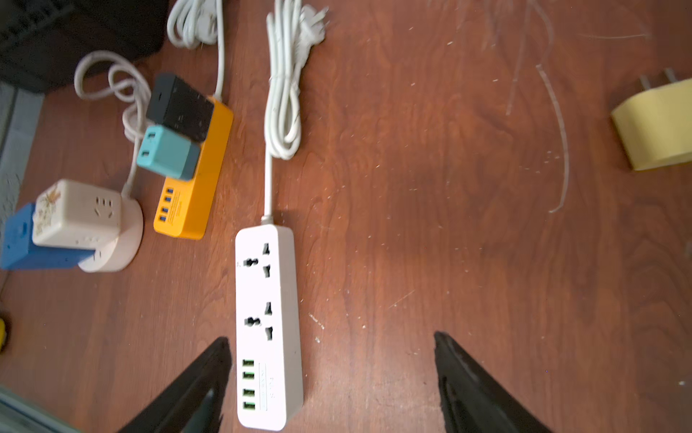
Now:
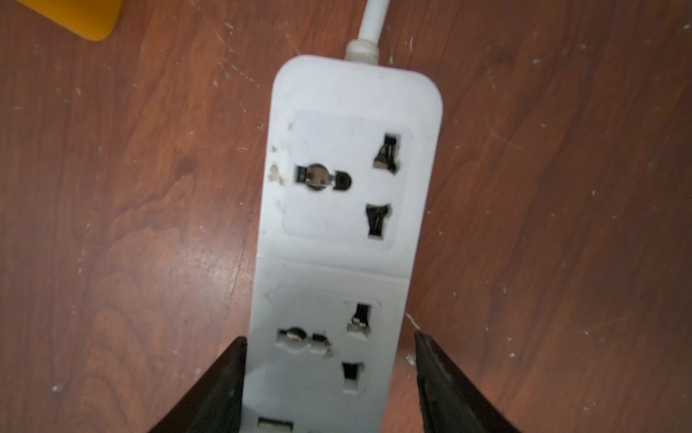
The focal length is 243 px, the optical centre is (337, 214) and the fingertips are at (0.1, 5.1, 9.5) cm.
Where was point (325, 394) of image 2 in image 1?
[262, 344]
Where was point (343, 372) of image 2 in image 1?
[266, 332]
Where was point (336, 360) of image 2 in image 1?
[263, 326]
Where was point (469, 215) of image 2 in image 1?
[323, 262]
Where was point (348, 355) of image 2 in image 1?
[267, 324]
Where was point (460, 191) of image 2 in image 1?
[317, 252]
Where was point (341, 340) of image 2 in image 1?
[263, 318]
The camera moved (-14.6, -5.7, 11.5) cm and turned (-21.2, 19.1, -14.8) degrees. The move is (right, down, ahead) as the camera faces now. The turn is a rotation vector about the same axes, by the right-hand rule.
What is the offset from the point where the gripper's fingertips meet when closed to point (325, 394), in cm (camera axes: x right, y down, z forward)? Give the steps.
Same point in image 1: (262, 344)
Lens distortion: small
Without the rotation = (262, 344) rotated by (21.2, -19.1, 14.8) degrees = (151, 222)
Parallax in x = 151 - 325 = -174 px
Pixels from centre = 151 - 337 = -186 px
Depth = (focal length * move right - pixels from centre * move ahead) / parallax = (243 * (-14.6) - (-186) * 11.5) / (-174) = (-3547.8 - (-2139)) / (-174) = -1408.8 / (-174) = 8.1 cm
Right of the camera: about -0.4 cm
Down from the camera: about 5.6 cm
From the fingertips = (right, down, depth) - fingertips = (-0.4, 5.6, 8.1) - (0.1, 5.1, 9.5) = (-0.5, 0.5, -1.4) cm
Between the fingers? yes
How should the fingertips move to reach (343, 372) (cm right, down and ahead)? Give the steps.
Same point in image 1: (266, 332)
Lens distortion: small
Without the rotation = (266, 332) rotated by (21.2, -19.1, 14.8) degrees = (157, 212)
Parallax in x = 157 - 343 = -186 px
Pixels from centre = 157 - 337 = -180 px
Depth = (focal length * move right - pixels from centre * move ahead) / parallax = (243 * (-14.6) - (-180) * 11.5) / (-186) = (-3547.8 - (-2070)) / (-186) = -1477.8 / (-186) = 7.9 cm
Right of the camera: about 0.2 cm
Down from the camera: about 4.8 cm
From the fingertips = (right, down, depth) - fingertips = (0.2, 4.8, 7.9) - (0.1, 5.1, 9.5) = (0.1, -0.3, -1.6) cm
Between the fingers? yes
